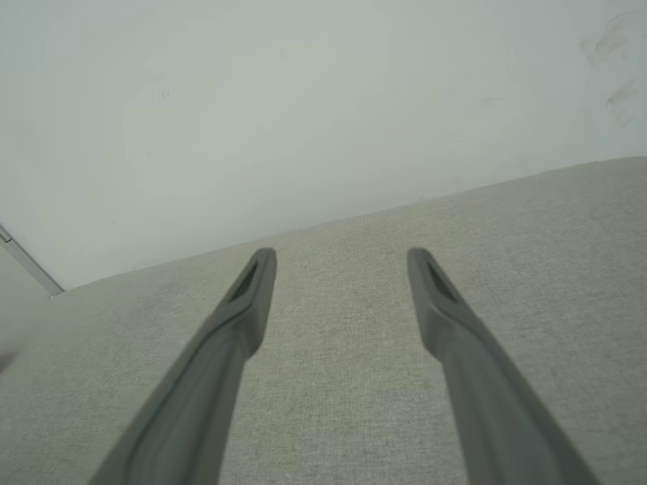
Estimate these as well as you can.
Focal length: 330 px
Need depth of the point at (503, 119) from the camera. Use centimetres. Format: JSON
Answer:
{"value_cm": 54.2}
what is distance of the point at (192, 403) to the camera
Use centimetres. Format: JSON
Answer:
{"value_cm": 6.3}
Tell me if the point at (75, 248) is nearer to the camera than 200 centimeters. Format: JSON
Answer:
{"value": true}
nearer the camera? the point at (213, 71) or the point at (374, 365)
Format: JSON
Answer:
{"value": "point at (374, 365)"}
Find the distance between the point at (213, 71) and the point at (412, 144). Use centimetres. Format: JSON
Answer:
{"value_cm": 37.3}
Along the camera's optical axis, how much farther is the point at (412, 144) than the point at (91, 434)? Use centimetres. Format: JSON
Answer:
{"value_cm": 29.1}
